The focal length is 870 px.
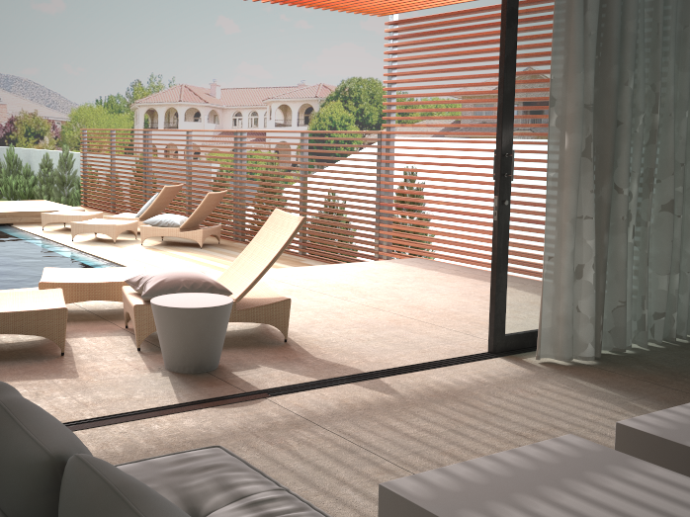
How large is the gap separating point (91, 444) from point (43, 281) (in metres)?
2.72

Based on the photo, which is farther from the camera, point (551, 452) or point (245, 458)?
point (245, 458)

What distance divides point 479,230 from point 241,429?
221 inches

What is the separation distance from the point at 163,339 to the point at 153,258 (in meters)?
6.84

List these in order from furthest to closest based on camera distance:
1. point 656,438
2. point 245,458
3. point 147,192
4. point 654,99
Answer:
point 147,192, point 654,99, point 245,458, point 656,438

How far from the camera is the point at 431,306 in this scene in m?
7.11

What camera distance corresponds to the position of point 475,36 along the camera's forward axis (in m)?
9.05

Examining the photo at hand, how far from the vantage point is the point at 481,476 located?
9.34 ft

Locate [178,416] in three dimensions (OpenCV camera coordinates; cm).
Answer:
(-79, 75, 415)

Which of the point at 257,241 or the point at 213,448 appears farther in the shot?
the point at 257,241

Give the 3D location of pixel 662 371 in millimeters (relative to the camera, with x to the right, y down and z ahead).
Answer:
(1869, 661, 5197)

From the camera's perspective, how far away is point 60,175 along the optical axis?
75.8 ft

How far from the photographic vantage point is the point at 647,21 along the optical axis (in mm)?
5504

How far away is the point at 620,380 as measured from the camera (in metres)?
4.98

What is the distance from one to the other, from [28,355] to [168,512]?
454cm

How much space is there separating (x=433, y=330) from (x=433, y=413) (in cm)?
197

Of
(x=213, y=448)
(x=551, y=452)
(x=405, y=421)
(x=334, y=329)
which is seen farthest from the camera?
(x=334, y=329)

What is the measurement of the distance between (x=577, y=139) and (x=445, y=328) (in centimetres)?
181

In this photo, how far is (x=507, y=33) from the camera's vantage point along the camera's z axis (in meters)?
5.24

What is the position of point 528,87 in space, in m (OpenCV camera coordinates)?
(1.14, -1.07, 5.42)

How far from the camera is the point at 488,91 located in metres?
8.94

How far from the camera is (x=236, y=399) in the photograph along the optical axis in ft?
14.5

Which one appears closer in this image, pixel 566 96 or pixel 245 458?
pixel 245 458
